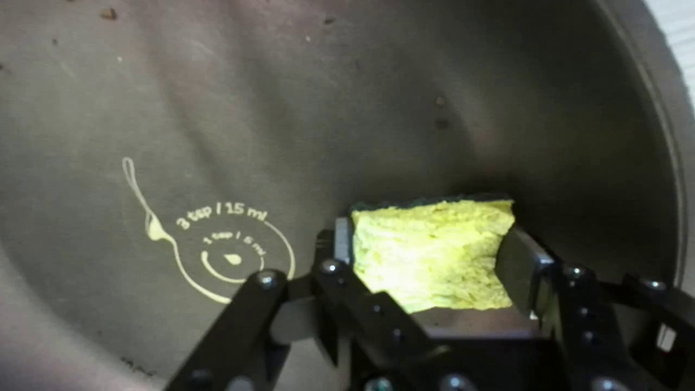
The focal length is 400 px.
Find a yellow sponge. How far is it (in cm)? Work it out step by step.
Pixel: (429, 233)
Edge pixels: (432, 203), (437, 307)
Span in the image = √((437 - 432)² + (307 - 203)²) = 104 px
True span ≈ 4.2 cm
Depth = focal length × true span / span in the image = 400 × 4.2 / 104 = 16.2 cm
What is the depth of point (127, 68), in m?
0.146
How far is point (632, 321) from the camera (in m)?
0.114
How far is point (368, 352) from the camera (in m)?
0.090
